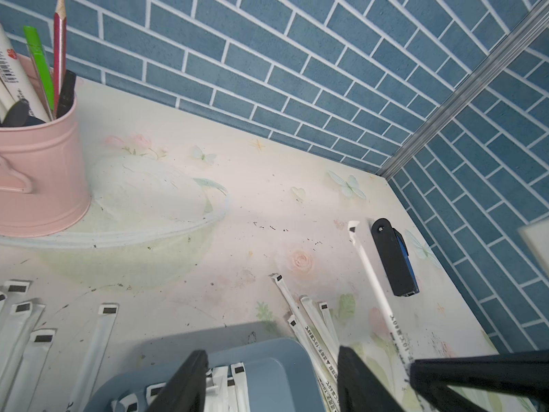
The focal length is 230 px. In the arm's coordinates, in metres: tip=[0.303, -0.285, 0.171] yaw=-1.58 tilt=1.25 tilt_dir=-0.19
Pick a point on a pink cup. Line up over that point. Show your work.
Pink cup: pixel (19, 178)
Spot straight below the gripper: (183, 400)
Offset right in the image ≈ -0.164 m
Offset up in the image ≈ 0.110 m
Image right, in the arm's axes = (cos(yaw), sin(yaw)) = (cos(-1.58), sin(-1.58)) = (-0.009, -1.000)
Image up, in the arm's axes = (-sin(yaw), cos(yaw)) = (1.000, -0.009)
Move = offset right · image right + offset up · image up = -0.164 · (-0.009, -1.000) + 0.110 · (1.000, -0.009) = (0.111, 0.163) m
Target = tip + move = (0.303, -0.285) + (0.111, 0.163) = (0.414, -0.122) m
Length of the move = √(0.111² + 0.163²) = 0.197 m
Lined up before the move (within 0.02 m)? 0.197 ≥ 0.02, so no
